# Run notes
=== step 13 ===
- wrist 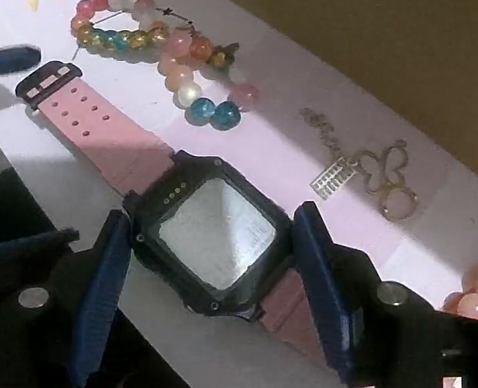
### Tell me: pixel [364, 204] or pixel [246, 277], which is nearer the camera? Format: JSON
{"answer": "pixel [246, 277]"}

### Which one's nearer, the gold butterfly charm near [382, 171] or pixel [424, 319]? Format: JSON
{"answer": "pixel [424, 319]"}

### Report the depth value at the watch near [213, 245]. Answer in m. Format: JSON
{"answer_m": 0.122}

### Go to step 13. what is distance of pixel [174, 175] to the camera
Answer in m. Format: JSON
{"answer_m": 0.130}

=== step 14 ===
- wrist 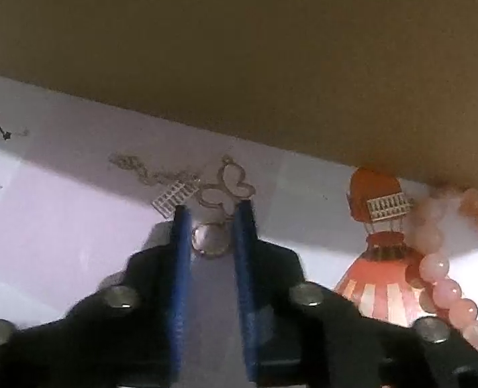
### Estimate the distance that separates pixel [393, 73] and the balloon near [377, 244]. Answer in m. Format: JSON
{"answer_m": 0.059}

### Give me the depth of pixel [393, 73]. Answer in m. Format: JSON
{"answer_m": 0.095}

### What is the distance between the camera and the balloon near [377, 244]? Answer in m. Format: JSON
{"answer_m": 0.132}

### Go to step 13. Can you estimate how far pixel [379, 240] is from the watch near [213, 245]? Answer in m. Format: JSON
{"answer_m": 0.057}

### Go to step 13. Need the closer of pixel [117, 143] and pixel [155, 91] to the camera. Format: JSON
{"answer": "pixel [117, 143]"}

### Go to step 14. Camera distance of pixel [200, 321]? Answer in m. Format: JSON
{"answer_m": 0.123}

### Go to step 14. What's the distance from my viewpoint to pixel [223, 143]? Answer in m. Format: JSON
{"answer_m": 0.148}

